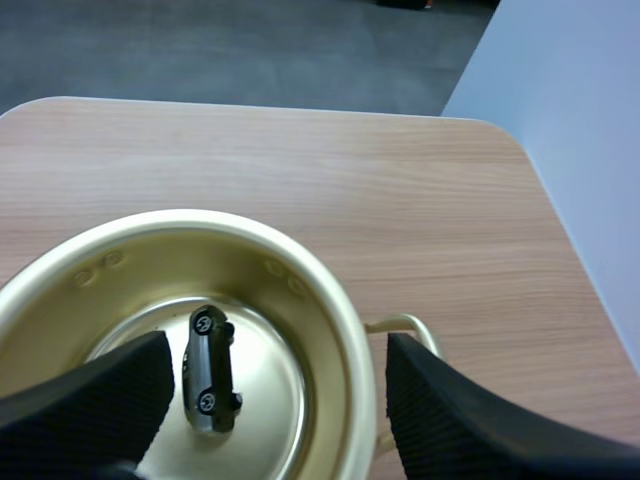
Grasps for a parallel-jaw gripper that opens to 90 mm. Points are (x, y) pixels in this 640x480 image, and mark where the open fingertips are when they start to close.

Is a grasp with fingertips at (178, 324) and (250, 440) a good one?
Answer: Yes

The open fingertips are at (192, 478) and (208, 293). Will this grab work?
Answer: Yes

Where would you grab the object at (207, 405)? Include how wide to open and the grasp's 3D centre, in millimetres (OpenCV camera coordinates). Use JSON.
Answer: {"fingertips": [[163, 383], [257, 370]], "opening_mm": 43, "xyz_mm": [-52, 62, 181]}

